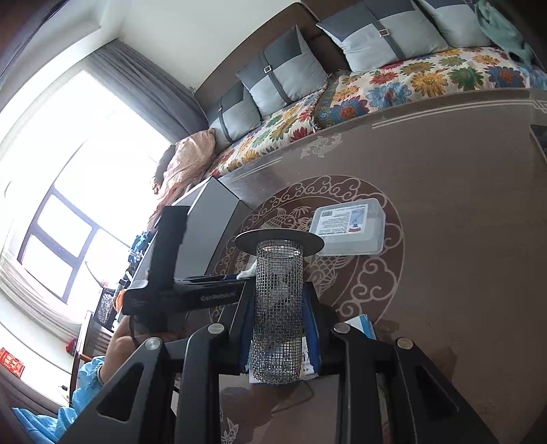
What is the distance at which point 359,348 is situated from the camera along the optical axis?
63 mm

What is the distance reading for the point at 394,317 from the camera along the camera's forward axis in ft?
0.55

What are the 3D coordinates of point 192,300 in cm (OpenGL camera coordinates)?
(-7.4, -5.8, -17.0)

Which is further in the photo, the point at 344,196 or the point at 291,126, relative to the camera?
the point at 291,126

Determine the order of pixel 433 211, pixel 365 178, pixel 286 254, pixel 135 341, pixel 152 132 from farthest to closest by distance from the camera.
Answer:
pixel 152 132, pixel 365 178, pixel 433 211, pixel 135 341, pixel 286 254

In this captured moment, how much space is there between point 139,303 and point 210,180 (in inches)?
15.96

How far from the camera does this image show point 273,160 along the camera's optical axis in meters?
0.57

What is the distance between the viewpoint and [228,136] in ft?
4.71

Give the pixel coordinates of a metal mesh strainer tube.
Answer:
[278,307]

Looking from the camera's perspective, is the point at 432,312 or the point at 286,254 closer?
the point at 286,254

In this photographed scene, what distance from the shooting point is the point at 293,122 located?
0.88 metres

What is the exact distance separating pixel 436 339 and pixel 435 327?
12 millimetres

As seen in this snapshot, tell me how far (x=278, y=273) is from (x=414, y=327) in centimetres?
14.8

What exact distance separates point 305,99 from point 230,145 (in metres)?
0.72

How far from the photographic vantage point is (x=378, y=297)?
19.2cm

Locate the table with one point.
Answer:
(462, 239)

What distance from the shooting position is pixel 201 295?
0.17m

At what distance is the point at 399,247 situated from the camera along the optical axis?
20.4 cm

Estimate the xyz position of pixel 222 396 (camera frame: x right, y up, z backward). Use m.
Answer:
(-0.080, -0.237, -0.234)
